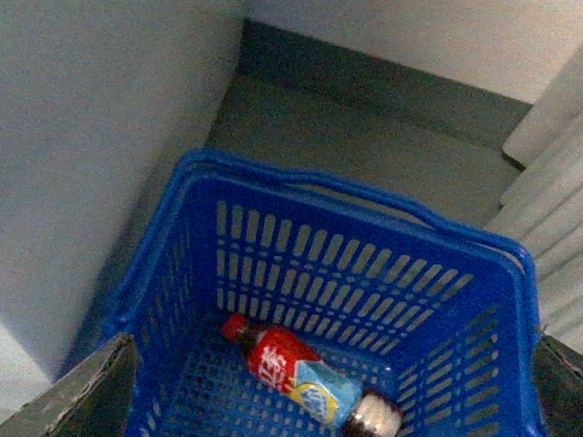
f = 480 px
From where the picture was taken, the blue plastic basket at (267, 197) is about 41.9 cm away.
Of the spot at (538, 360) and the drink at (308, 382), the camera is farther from the drink at (308, 382).
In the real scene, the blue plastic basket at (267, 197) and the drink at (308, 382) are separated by 23.4 cm, point to point.
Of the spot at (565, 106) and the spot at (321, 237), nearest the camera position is the spot at (321, 237).
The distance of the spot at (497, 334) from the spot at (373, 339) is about 19.0 cm.
